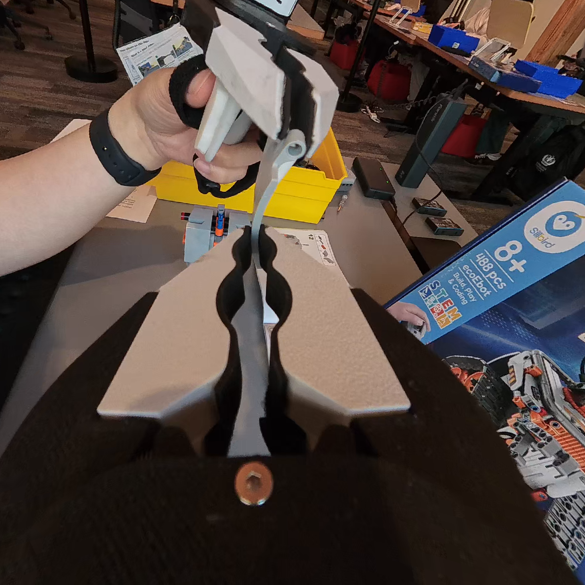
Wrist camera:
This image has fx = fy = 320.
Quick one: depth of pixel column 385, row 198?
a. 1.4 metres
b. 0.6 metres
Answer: b. 0.6 metres
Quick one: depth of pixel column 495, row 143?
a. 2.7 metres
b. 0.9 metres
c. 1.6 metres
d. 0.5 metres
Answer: a. 2.7 metres
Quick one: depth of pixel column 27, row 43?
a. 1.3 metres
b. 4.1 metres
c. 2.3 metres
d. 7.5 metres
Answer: c. 2.3 metres
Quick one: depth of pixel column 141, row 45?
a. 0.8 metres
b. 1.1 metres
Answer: b. 1.1 metres
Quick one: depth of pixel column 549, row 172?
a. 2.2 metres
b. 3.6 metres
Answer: a. 2.2 metres
